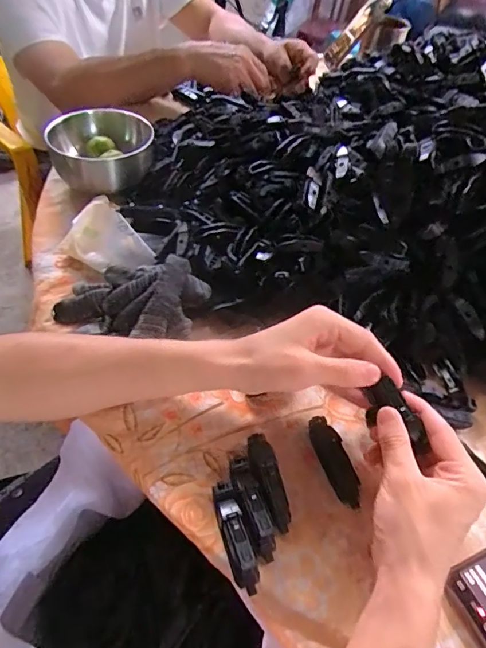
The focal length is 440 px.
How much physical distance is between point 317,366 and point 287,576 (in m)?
0.152

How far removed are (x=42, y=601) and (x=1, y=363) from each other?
1.112 feet

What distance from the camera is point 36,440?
110.6 cm

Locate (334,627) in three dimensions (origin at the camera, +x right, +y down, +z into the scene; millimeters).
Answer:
(63, 206, 298)

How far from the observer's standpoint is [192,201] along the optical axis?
0.498m

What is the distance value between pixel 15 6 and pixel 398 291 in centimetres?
68.2

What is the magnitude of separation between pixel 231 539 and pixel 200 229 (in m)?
0.305

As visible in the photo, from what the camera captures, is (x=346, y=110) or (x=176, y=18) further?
(x=176, y=18)

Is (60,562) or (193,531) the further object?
(60,562)

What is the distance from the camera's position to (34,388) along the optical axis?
0.340m

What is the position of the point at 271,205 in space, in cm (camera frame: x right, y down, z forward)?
(3.0, -12.7, 46.7)

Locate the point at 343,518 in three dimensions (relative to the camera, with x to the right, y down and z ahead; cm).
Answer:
(7.9, 15.2, 34.5)

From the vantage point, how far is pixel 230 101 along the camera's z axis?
0.598 metres

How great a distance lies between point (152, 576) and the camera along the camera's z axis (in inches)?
20.97

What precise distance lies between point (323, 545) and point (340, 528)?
2.0 cm

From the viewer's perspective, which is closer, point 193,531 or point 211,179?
point 193,531

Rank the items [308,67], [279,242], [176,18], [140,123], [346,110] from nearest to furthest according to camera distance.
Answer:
[279,242] → [140,123] → [346,110] → [308,67] → [176,18]

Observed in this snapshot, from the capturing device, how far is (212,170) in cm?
52.1

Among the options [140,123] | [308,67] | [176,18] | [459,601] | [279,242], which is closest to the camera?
[459,601]

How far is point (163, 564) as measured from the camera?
1.777ft

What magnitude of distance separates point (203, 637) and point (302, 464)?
273 mm

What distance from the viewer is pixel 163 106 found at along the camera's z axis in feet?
2.339

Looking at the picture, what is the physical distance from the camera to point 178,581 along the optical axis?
0.528 m
